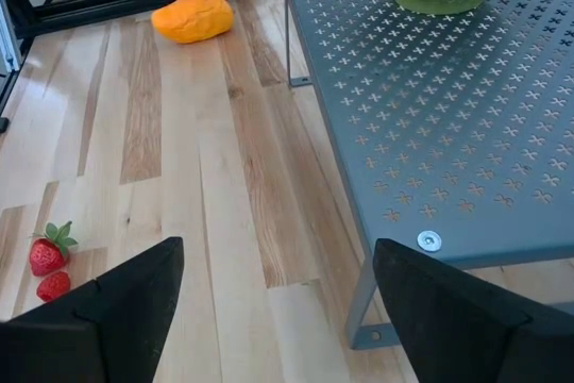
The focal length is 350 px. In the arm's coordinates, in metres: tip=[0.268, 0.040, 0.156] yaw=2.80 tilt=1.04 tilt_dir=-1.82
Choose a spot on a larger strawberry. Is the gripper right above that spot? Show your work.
Larger strawberry: pixel (49, 253)
Where the gripper would land: (299, 373)
Offset right in the image ~ -0.209 m
Offset up in the image ~ 0.095 m
Image right, in the arm's axes = (cos(yaw), sin(yaw)) = (cos(2.80), sin(2.80)) = (-0.942, 0.335)
Image up, in the arm's axes = (-sin(yaw), cos(yaw)) = (-0.335, -0.942)
Move = offset right * image right + offset up * image up = -0.209 * (-0.942, 0.335) + 0.095 * (-0.335, -0.942) = (0.165, -0.160) m
Target = tip + move = (0.268, 0.040) + (0.165, -0.160) = (0.433, -0.120) m
Distance to move = sqrt(0.165**2 + (-0.160)**2) = 0.230 m
Lined up (within 0.02 m)? 0.230 >= 0.02, so no
